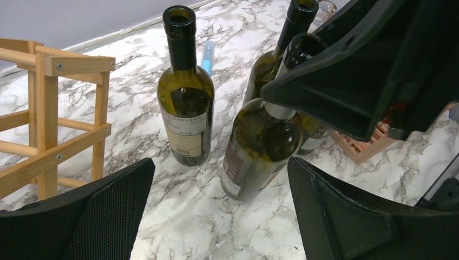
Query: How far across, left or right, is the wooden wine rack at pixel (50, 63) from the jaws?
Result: Left by 17.7 centimeters
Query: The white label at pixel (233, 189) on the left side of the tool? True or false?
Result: False
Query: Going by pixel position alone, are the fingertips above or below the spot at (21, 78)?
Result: Below
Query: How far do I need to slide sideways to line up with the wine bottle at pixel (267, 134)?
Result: Right by 4.2 centimeters
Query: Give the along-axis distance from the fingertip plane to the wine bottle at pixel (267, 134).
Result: 6.2 centimeters
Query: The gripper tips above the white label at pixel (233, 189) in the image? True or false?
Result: True
